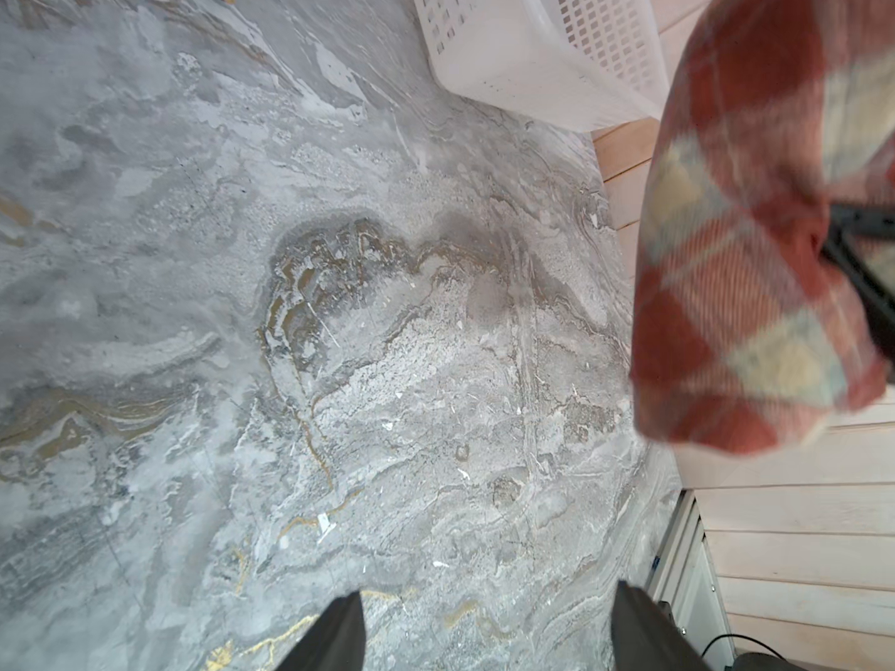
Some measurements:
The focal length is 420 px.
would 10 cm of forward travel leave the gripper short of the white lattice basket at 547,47 Yes
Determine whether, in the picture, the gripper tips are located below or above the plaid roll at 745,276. Below
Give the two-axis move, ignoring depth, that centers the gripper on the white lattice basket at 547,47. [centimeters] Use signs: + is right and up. +3.6, +13.5
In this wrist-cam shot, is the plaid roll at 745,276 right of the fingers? Yes
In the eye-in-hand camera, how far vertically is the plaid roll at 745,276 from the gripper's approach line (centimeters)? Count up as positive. +3.8
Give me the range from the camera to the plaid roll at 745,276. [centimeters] 18.5
